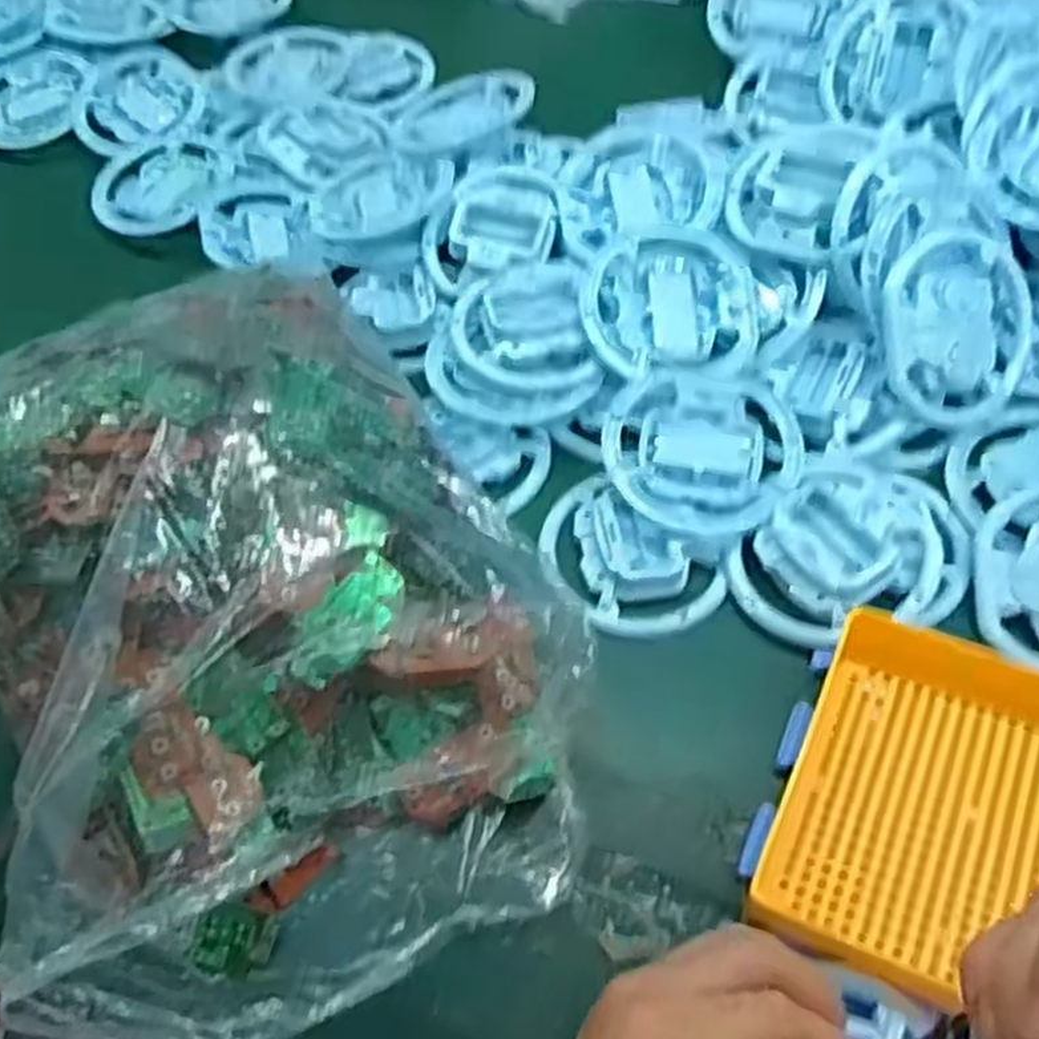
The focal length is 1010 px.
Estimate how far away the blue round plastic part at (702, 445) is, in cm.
54.0
